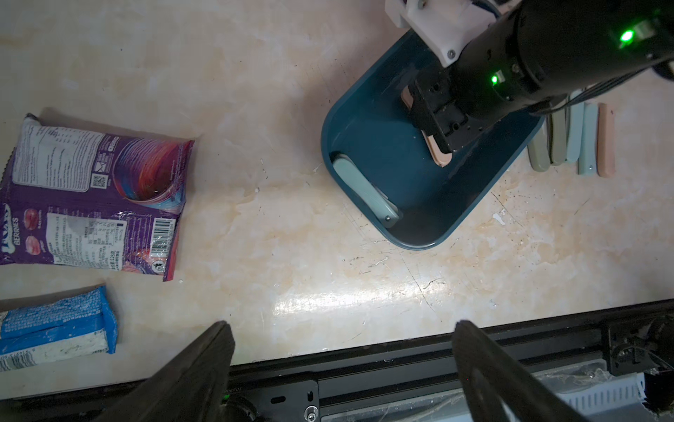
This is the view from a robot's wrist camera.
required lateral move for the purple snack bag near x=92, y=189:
left
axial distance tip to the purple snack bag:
13.5 cm
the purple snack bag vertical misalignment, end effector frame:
up 0.3 cm
